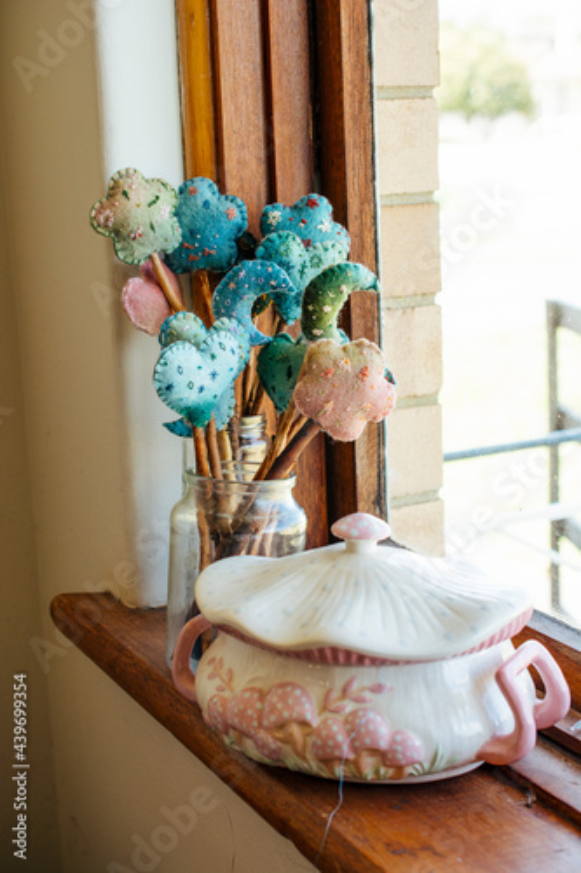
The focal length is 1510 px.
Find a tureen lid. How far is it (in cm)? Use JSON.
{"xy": [360, 601], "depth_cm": 112.1}
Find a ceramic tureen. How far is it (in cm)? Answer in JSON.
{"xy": [365, 660], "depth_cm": 109.3}
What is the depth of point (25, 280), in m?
1.672
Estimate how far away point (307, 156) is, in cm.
148.0
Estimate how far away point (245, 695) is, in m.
1.137
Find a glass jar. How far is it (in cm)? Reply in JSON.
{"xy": [225, 531], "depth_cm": 131.7}
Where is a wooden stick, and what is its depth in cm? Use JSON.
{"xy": [278, 440], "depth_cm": 130.0}
